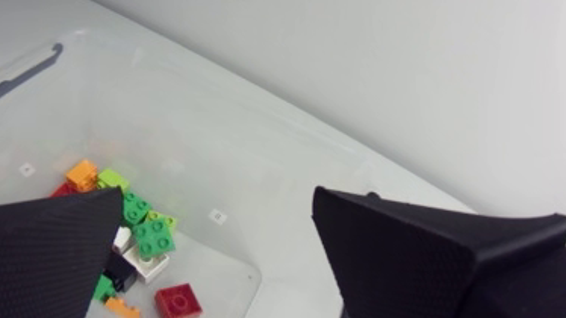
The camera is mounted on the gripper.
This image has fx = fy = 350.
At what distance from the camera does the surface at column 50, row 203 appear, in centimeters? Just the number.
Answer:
6.5
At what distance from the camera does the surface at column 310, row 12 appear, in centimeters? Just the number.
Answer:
48.6
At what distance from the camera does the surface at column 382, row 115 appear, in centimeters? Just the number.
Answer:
54.3
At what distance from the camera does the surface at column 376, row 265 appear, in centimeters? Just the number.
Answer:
7.7
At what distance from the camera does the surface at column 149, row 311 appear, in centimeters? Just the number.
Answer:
27.9
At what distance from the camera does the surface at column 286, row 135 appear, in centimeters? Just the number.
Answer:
25.9
